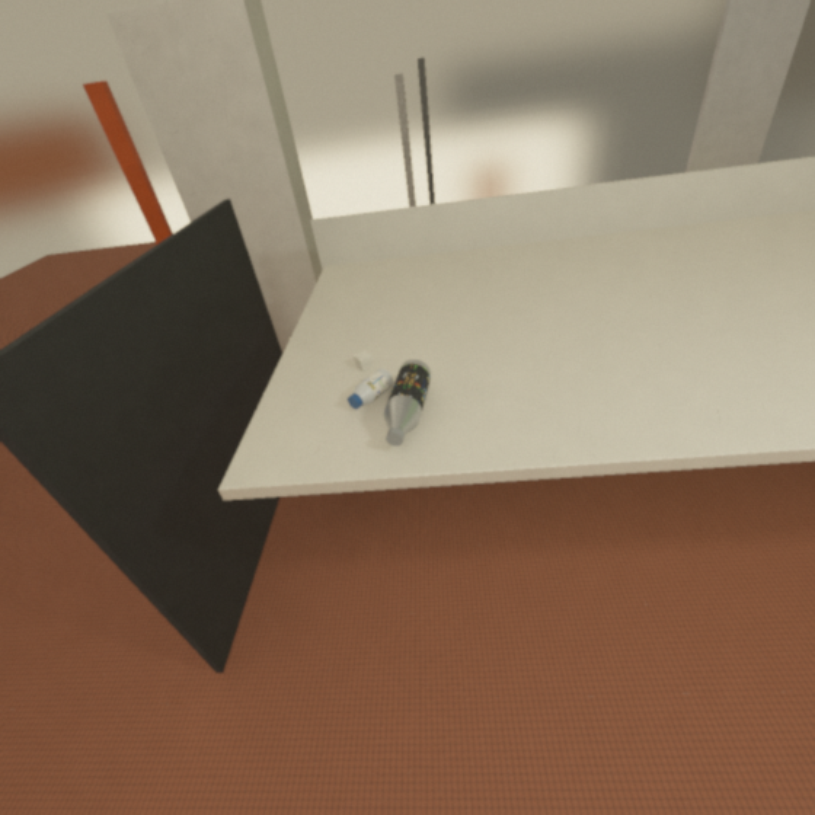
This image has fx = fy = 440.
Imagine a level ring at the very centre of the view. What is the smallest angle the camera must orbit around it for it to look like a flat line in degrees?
About 37 deg.
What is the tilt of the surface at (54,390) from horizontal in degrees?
About 90 deg.
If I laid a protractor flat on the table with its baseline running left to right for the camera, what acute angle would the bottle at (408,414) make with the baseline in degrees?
About 79 deg.
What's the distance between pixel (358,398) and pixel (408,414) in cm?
About 13cm.
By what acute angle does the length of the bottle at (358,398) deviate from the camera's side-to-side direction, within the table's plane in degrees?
About 52 deg.
